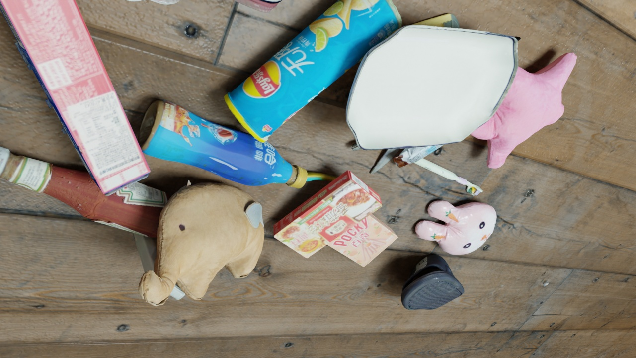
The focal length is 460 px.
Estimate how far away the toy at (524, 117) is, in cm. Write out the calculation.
Edges: (570, 52), (488, 167)
True size across the view ~ 21.3 cm
Size in pixels = sqrt((570 - 488)**2 + (167 - 52)**2) = 141 px
Depth = focal length * true size / size in pixels = 460 * 21.3 / 141 = 69.5 cm
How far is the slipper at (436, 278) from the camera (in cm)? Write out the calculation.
Edges: (402, 303), (451, 270)
True size across the view ~ 11.8 cm
Size in pixels = sqrt((451 - 402)**2 + (303 - 270)**2) = 59 px
Depth = focal length * true size / size in pixels = 460 * 11.8 / 59 = 92.0 cm
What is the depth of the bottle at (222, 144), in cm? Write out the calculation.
Edges: (141, 124), (306, 174)
True size across the view ~ 21.5 cm
Size in pixels = sqrt((306 - 141)**2 + (174 - 124)**2) = 172 px
Depth = focal length * true size / size in pixels = 460 * 21.5 / 172 = 57.5 cm
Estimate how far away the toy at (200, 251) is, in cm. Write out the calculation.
Edges: (156, 242), (264, 242)
True size across the view ~ 13.2 cm
Size in pixels = 264 - 156 = 108 px
Depth = focal length * true size / size in pixels = 460 * 13.2 / 108 = 56.2 cm
